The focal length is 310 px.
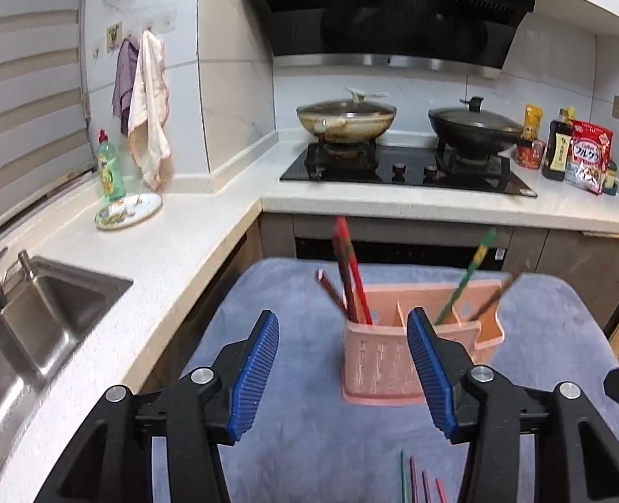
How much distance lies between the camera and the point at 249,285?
572 mm

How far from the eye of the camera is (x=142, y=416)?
0.068 metres

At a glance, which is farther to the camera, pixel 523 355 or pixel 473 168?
pixel 473 168

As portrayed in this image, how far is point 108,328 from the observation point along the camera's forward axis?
395 mm

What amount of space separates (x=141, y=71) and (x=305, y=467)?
89.2cm

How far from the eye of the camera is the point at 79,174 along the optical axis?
2.569ft

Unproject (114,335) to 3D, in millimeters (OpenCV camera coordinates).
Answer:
(-293, 127, 385)

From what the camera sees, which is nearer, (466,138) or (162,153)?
(162,153)

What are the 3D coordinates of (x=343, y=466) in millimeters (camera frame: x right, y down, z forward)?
(31, 243, 287)

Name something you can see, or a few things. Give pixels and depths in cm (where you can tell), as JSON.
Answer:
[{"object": "pink perforated plastic utensil basket", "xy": [381, 360], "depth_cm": 30.7}, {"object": "steel sink", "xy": [33, 330]}, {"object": "green chopstick", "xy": [466, 280], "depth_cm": 31.3}, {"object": "white speckled counter", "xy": [179, 255], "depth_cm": 56.4}, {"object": "grey-blue soft mat", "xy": [300, 310], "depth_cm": 51.1}]

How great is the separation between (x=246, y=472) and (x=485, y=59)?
1316 millimetres

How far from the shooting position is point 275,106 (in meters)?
1.210

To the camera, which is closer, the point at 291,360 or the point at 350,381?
the point at 350,381

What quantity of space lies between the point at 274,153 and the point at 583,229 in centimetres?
108.2

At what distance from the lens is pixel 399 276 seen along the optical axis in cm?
56.8

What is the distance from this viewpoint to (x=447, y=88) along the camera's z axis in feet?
3.340

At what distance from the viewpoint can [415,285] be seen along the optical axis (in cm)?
33.5

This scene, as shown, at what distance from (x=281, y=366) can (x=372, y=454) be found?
0.175m
